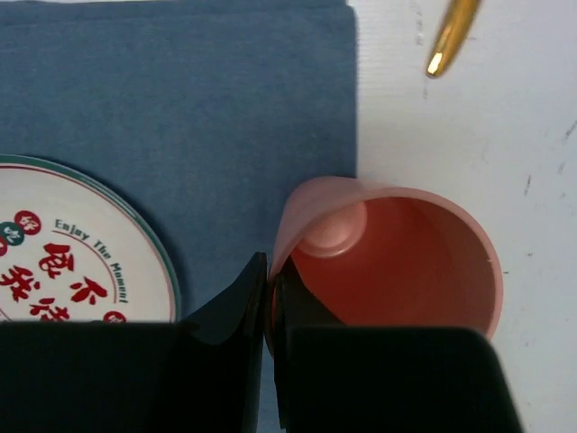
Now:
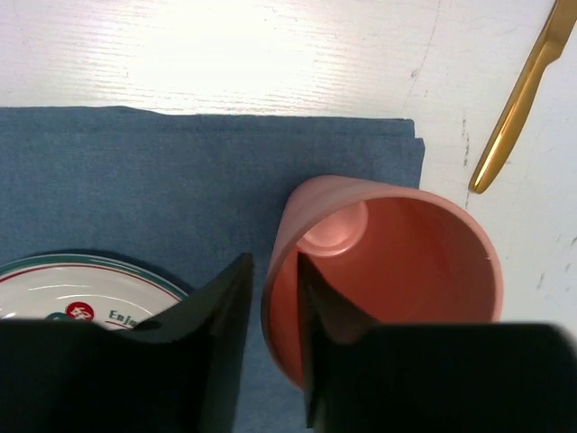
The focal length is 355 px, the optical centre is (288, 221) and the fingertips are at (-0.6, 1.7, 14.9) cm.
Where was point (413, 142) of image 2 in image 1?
[342, 12]
